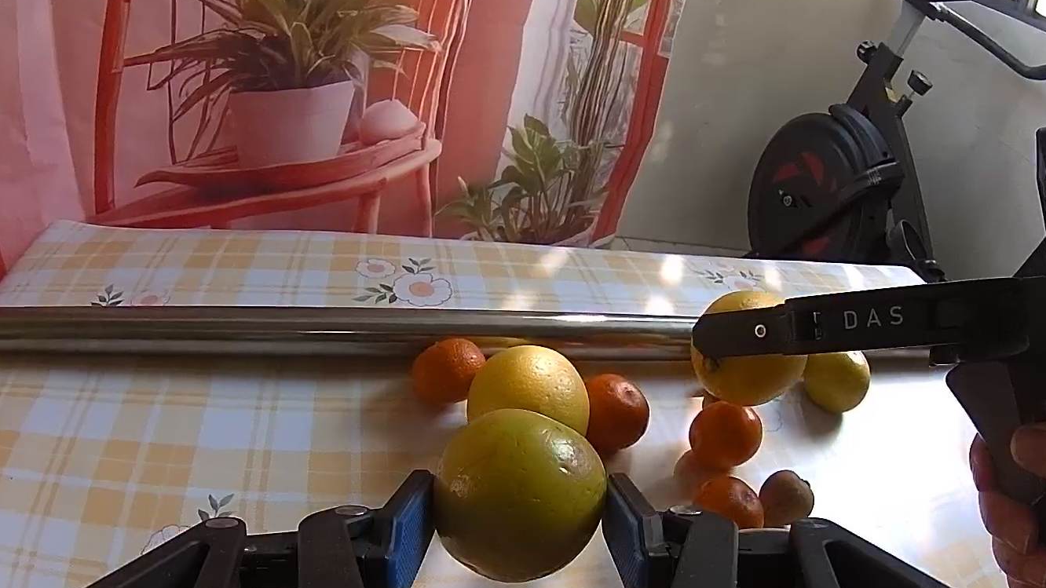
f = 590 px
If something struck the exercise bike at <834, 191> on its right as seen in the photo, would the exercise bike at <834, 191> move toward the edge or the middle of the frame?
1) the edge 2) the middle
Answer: 2) the middle
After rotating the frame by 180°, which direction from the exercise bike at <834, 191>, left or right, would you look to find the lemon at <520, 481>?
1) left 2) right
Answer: 2) right
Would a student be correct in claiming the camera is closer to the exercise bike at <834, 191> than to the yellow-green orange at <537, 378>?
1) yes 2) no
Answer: 2) no
